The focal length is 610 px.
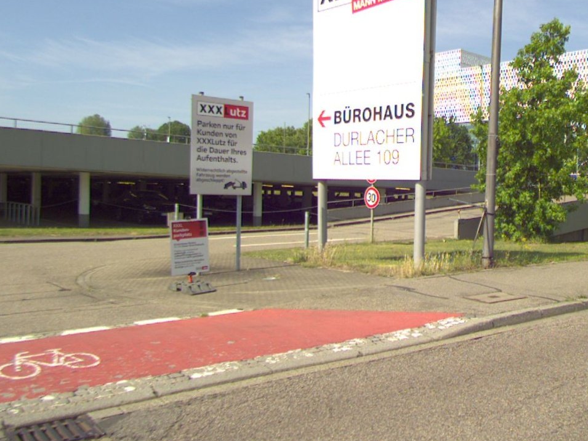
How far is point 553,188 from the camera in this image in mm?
18116

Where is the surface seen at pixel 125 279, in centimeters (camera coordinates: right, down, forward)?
(-284, 98, 1122)

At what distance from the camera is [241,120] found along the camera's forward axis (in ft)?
38.0

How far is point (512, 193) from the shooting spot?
1842cm

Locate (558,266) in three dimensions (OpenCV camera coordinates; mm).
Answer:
(5255, 896, 11559)

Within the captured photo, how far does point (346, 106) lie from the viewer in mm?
12022

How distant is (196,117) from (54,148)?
1416 centimetres

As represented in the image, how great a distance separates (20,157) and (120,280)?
13.7 meters

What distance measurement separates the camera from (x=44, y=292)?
395 inches

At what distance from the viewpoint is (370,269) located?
10.9 metres

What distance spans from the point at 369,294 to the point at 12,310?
4714mm

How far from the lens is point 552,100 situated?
677 inches

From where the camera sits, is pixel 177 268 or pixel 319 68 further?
pixel 319 68

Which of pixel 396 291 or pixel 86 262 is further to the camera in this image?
pixel 86 262

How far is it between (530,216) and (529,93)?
3696 mm

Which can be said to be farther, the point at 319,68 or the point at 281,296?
the point at 319,68

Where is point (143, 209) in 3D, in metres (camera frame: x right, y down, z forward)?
(-6.83, -0.51, 29.81)

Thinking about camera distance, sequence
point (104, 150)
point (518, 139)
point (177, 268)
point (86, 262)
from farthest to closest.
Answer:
point (104, 150) → point (518, 139) → point (86, 262) → point (177, 268)

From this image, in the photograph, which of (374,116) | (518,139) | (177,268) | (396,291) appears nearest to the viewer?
(396,291)

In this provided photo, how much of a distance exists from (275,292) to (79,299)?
2782 mm

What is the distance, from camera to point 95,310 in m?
8.48

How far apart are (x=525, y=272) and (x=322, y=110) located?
5118 mm

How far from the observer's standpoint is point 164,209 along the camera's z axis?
29.6m
